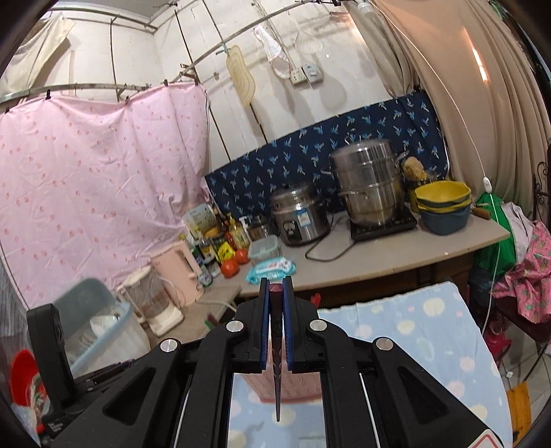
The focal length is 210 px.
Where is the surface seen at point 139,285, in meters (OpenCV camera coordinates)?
(-0.572, 0.224, 0.735)

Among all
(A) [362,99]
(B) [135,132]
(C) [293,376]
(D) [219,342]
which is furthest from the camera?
(A) [362,99]

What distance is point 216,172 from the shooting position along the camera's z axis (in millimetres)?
1295

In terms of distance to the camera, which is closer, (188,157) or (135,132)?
(135,132)

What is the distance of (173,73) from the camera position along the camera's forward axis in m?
1.156

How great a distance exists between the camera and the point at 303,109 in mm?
1087

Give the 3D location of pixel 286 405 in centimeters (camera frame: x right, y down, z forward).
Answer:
(1.9, 34.7, 32.2)

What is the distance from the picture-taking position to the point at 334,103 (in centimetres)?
102.6

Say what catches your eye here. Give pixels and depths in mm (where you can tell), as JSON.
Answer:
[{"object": "holder", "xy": [293, 386], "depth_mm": 308}, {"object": "dark maroon chopstick", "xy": [276, 358]}]

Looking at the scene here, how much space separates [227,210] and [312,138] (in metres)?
0.711

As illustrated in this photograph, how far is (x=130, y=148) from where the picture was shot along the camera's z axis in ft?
2.761

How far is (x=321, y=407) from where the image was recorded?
0.297 metres

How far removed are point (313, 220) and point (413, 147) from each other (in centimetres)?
64.8

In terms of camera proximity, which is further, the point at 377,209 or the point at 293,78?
the point at 293,78

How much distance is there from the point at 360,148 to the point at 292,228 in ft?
1.498

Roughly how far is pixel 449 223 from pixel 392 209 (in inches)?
9.46

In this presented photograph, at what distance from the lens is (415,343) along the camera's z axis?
13.37 inches

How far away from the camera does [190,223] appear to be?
119.3 centimetres
